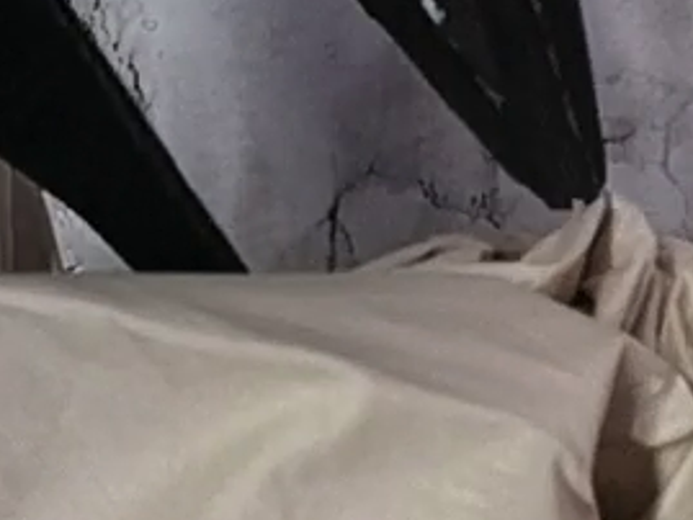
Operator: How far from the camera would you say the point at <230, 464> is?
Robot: ~6.4 centimetres.
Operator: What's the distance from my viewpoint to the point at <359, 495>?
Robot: ~6.3 centimetres.
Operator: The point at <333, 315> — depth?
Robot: ~6.9 centimetres.
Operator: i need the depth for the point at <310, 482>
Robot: ~6.3 centimetres.
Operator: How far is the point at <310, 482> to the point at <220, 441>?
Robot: ~0.7 centimetres.
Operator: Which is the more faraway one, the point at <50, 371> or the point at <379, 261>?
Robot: The point at <379, 261>.
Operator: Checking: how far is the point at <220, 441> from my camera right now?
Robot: ~6.5 centimetres.
